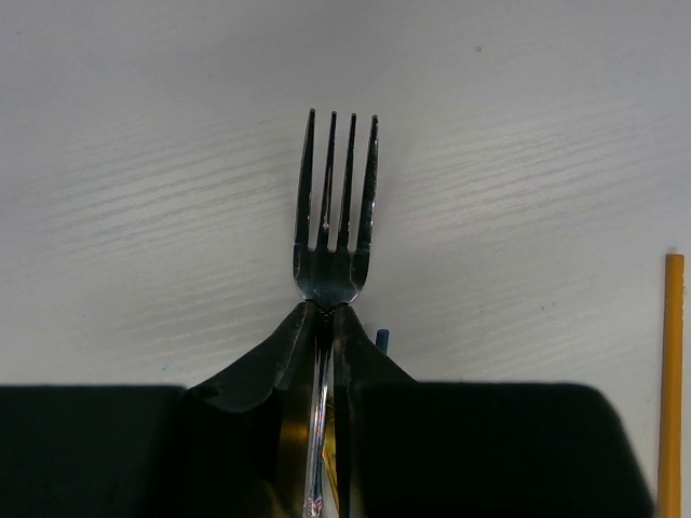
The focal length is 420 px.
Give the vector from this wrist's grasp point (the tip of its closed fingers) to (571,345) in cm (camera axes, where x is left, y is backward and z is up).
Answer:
(-8.9, -0.2, -1.2)

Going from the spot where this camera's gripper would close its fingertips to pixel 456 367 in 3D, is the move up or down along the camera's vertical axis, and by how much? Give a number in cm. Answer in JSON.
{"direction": "down", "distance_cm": 2.0}

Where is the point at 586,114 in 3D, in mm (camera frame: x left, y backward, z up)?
(-82, -139, 50)

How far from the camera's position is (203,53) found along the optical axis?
0.433 feet

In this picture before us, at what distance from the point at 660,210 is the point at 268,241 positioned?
136 millimetres

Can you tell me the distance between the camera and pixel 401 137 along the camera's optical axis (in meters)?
0.138

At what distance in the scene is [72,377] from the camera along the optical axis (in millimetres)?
146

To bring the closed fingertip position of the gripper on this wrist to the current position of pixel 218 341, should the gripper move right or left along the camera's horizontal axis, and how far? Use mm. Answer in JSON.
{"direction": "left", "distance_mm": 37}

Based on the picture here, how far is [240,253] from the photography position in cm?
14.2

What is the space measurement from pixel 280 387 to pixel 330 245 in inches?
2.54

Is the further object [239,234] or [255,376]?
[239,234]

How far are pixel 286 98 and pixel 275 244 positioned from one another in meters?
0.047

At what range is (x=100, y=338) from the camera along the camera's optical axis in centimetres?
14.5

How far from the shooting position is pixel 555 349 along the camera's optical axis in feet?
0.497

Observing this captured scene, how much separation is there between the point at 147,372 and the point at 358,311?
0.077 meters

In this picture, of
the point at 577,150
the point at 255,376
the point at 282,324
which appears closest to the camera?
the point at 255,376

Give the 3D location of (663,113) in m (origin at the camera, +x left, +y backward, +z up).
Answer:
(-0.108, -0.140, 0.051)

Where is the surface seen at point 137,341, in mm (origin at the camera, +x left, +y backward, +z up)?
(70, -145, -26)

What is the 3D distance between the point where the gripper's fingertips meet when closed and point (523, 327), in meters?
0.071

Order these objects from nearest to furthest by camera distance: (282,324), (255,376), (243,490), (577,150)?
(243,490), (255,376), (282,324), (577,150)

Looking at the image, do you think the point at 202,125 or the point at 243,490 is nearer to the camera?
the point at 243,490

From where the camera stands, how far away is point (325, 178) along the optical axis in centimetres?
13.6

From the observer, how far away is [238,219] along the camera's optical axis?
140 mm

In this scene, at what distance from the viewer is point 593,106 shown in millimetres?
139

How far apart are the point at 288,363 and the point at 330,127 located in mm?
77

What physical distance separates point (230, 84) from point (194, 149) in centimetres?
2.4
